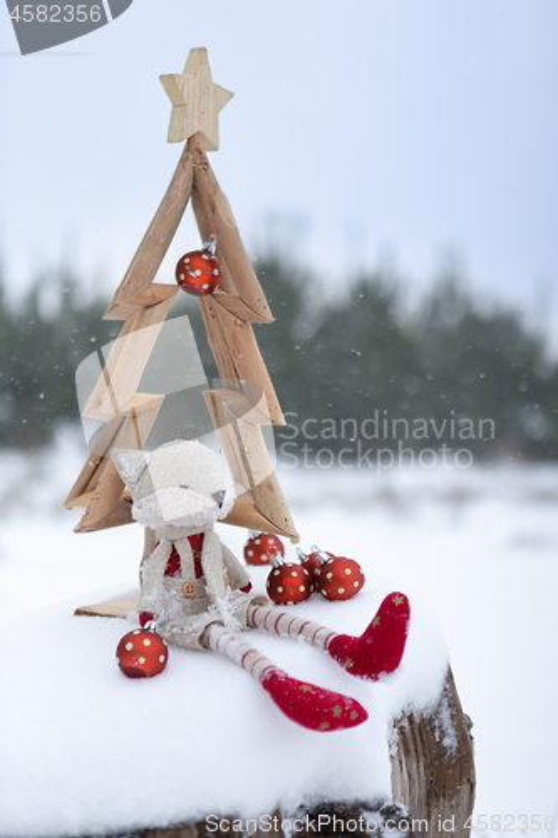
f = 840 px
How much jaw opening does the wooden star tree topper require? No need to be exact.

5 centimeters

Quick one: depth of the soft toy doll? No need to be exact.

69 centimeters

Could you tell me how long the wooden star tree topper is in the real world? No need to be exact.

9 centimeters

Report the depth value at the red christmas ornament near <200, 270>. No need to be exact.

73 centimeters

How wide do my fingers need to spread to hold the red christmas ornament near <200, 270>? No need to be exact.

4 centimeters

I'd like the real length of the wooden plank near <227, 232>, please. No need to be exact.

18 centimeters

